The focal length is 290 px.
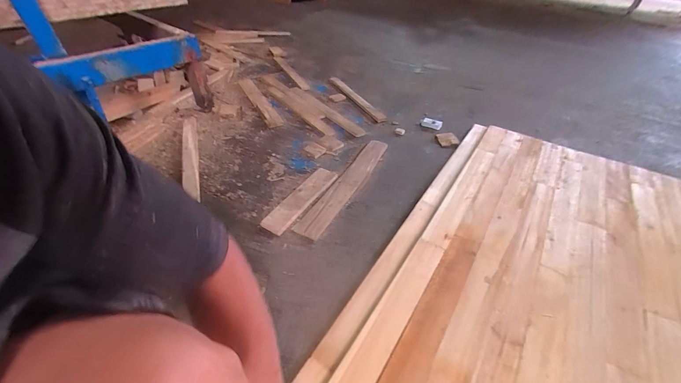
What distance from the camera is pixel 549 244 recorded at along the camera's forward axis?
699 millimetres

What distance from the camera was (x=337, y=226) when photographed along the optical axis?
0.757 metres

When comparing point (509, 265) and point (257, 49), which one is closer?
point (509, 265)

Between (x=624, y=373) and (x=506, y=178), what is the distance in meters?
0.525

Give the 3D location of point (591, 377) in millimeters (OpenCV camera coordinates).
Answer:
(416, 308, 483)

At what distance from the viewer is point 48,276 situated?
8.46 inches

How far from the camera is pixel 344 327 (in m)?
0.543

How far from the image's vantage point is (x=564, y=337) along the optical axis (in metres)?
0.531

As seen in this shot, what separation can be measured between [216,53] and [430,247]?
200.7 cm

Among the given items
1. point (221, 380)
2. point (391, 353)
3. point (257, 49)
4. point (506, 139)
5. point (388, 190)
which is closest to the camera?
point (221, 380)

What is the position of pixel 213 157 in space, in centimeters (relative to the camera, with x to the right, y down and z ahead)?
(-43.6, -11.8, 100.7)

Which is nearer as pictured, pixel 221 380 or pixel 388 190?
pixel 221 380

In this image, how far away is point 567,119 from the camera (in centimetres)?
131.5

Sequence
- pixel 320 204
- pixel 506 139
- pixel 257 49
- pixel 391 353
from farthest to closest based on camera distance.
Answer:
pixel 257 49 → pixel 506 139 → pixel 320 204 → pixel 391 353

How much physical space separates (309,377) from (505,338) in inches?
13.84

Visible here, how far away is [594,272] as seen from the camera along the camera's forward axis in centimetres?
63.9

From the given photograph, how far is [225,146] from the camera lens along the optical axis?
1048 mm

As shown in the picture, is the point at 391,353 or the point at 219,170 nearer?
the point at 391,353

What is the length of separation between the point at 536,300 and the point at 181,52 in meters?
1.356

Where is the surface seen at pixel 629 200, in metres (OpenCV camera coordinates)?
(0.832, 0.025, 0.841)

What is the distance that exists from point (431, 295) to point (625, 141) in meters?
1.254

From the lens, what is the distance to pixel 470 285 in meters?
0.597

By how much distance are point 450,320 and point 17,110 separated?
0.604 m
